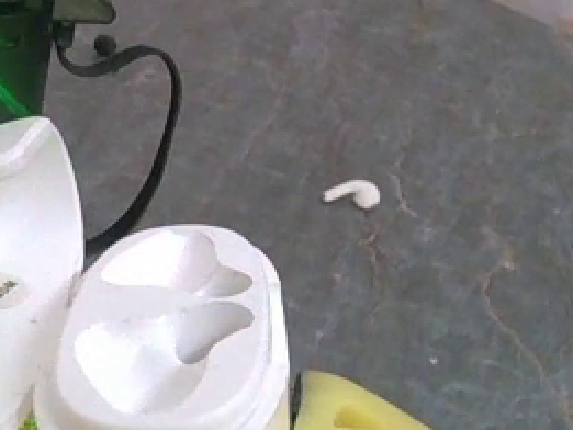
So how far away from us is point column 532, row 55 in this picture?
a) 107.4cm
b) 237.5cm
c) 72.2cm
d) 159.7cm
c
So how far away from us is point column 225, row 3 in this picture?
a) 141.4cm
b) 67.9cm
b
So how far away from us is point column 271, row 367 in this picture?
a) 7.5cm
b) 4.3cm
a
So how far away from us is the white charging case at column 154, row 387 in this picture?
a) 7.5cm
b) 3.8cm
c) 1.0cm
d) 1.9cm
a
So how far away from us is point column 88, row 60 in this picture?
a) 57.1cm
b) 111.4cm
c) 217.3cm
a
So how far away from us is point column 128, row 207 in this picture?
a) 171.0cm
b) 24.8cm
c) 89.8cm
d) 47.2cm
d
